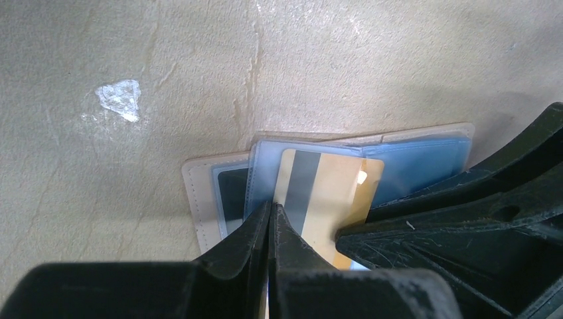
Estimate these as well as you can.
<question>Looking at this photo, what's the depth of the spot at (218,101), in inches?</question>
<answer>4.9 in.</answer>
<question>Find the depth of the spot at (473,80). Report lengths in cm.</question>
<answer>15.0 cm.</answer>
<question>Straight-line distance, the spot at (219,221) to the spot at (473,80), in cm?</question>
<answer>15.5 cm.</answer>
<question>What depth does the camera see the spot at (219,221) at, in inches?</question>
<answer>6.1 in.</answer>
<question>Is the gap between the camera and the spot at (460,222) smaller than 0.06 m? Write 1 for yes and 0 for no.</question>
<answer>0</answer>
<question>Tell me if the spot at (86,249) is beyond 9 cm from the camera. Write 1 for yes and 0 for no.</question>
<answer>1</answer>
